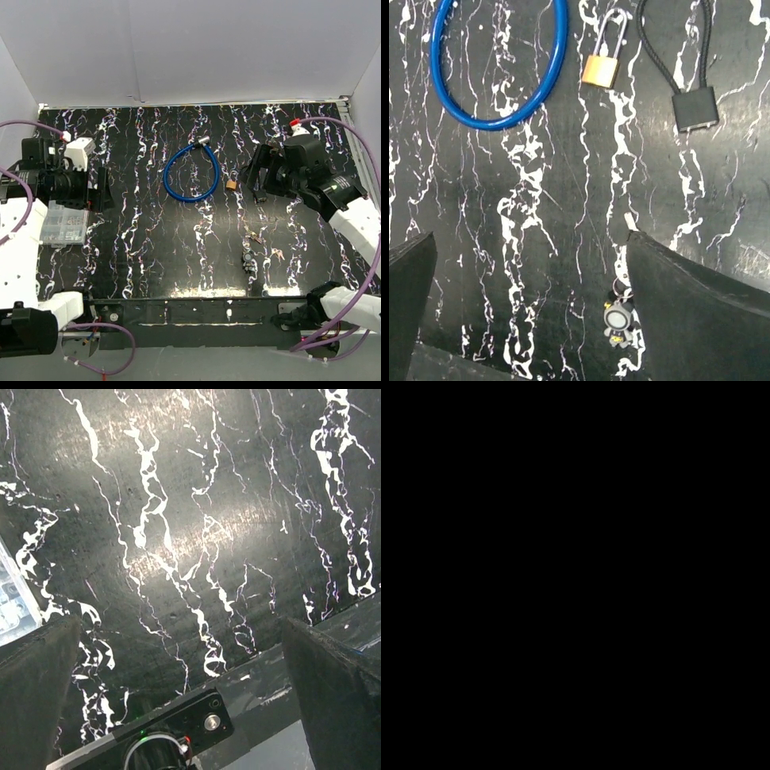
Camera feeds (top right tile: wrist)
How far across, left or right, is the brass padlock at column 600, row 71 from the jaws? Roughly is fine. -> 7 cm to the right
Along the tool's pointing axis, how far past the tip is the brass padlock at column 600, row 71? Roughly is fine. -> 22 cm
